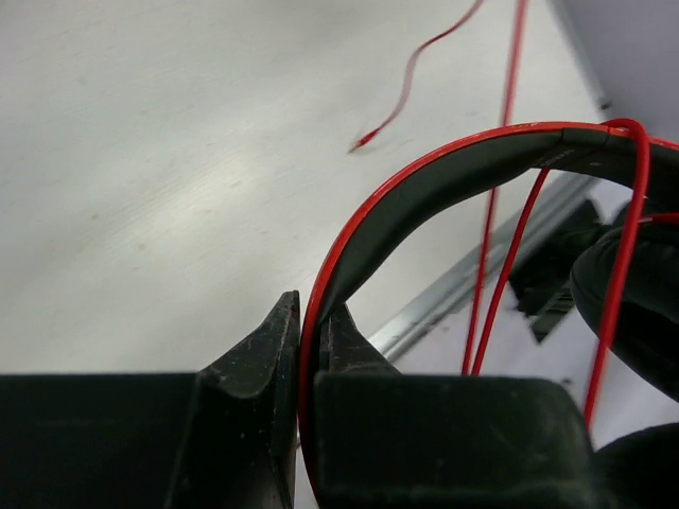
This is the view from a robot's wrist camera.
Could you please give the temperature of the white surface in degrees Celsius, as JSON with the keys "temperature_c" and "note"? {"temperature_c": null, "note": "The temperature of the white surface can't be told from a photo."}
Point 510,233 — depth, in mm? ~509 millimeters
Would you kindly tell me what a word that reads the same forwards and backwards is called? A word that reads the same forwards and backwards is called a palindrome.
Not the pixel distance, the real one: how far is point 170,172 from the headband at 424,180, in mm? ~304 millimeters
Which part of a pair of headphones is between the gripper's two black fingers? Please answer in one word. Headband
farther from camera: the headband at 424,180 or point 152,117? point 152,117
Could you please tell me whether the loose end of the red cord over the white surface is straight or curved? The loose end of the red cord is curved.
